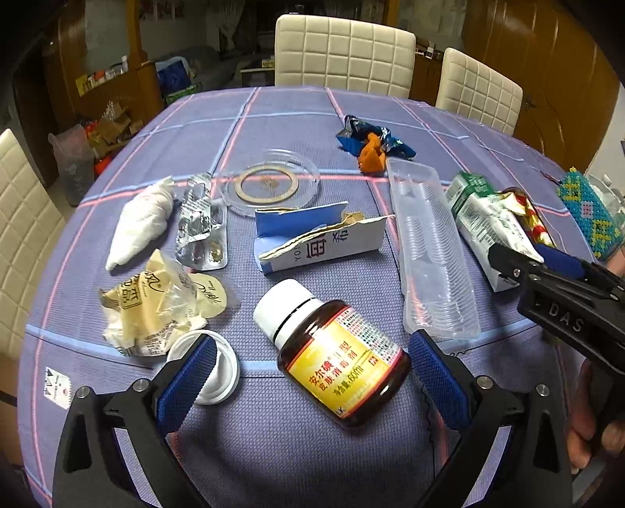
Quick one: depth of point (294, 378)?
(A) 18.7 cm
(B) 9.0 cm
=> (B) 9.0 cm
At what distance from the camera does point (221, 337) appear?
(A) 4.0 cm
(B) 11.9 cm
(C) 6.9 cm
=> (B) 11.9 cm
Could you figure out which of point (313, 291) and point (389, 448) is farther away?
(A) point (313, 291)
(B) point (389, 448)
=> (A) point (313, 291)
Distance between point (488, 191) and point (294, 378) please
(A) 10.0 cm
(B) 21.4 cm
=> (B) 21.4 cm
